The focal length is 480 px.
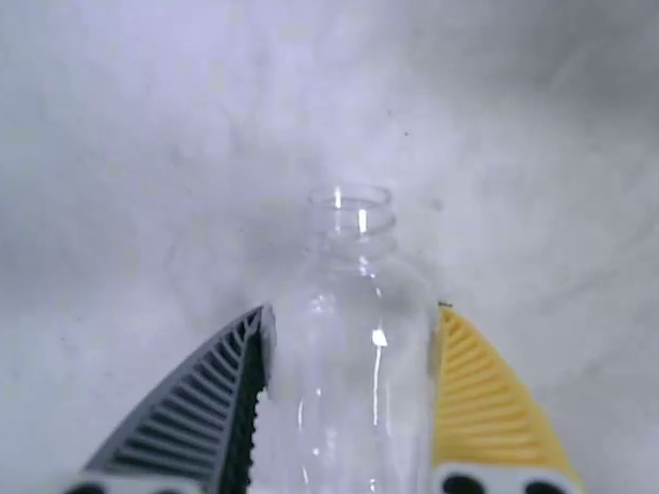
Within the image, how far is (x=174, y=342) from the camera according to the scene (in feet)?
0.465

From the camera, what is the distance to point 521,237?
128mm

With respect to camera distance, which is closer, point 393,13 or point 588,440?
point 393,13

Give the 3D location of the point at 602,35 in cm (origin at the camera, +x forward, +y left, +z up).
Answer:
(11.2, -6.3, 4.9)

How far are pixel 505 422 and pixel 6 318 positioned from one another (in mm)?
138

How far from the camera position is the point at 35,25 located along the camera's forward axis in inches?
4.56

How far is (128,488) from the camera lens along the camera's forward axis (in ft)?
0.231

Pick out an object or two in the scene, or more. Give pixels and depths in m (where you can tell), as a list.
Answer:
- clear bottle [352,259]
- table [116,151]: 0.124 m

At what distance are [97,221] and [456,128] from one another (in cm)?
9.7

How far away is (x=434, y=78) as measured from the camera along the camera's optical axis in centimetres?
11.7

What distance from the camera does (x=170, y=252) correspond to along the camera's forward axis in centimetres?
13.5

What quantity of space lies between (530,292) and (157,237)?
10.2 centimetres

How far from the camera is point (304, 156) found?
0.125m

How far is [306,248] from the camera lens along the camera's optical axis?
133 mm

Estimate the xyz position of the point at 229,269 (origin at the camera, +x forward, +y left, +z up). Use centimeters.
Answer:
(13.6, 2.8, -0.6)

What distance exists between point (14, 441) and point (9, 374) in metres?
0.025
